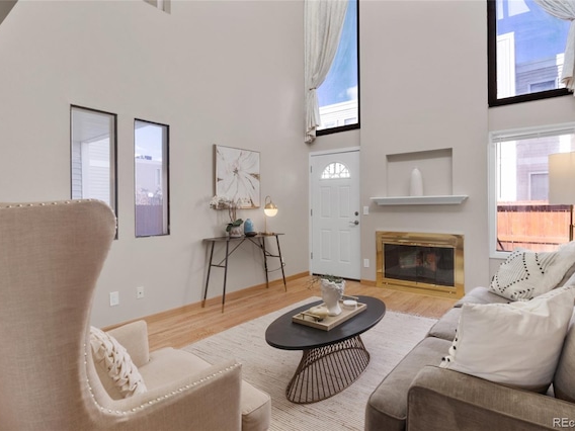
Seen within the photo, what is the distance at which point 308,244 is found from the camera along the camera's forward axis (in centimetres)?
557

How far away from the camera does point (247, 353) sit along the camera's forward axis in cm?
271

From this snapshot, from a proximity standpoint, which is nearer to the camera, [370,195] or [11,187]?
[11,187]

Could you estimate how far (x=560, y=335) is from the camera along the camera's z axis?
1.02 m

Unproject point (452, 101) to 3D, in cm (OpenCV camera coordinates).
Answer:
(210, -145, 419)

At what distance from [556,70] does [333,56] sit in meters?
2.93

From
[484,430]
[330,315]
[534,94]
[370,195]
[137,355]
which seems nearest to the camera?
[484,430]

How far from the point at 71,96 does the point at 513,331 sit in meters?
3.52

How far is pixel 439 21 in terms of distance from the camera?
429cm

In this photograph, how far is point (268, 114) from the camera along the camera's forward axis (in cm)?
484

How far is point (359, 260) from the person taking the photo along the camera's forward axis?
201 inches

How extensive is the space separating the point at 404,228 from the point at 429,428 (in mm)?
3830

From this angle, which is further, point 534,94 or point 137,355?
point 534,94

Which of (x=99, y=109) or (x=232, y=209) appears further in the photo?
(x=232, y=209)

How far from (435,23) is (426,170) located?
1913 mm

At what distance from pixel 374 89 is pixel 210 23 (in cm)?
238

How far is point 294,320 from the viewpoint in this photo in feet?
7.35

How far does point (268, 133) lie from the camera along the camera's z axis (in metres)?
4.83

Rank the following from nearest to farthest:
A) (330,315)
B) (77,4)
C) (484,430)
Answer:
(484,430) → (330,315) → (77,4)

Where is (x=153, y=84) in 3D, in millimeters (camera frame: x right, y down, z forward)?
(-1407, -1378, 3516)

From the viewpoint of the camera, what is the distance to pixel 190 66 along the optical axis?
12.7 feet

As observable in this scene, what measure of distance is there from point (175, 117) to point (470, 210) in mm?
3692

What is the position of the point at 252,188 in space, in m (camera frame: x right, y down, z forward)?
(-0.47, -0.37, 4.54)
